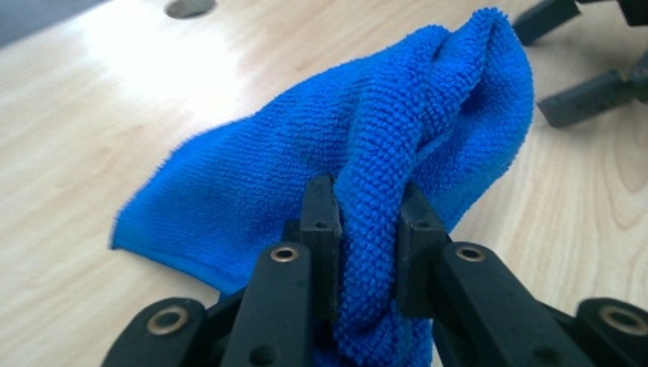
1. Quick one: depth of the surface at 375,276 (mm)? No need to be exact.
around 81 millimetres
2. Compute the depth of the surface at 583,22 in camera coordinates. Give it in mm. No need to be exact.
around 287 millimetres
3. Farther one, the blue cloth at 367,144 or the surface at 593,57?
the surface at 593,57
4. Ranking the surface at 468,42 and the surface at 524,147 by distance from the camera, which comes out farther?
the surface at 524,147
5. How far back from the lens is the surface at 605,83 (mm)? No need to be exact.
around 184 millimetres
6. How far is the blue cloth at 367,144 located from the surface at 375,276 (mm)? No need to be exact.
around 34 millimetres
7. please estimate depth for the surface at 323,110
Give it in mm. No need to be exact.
around 104 millimetres
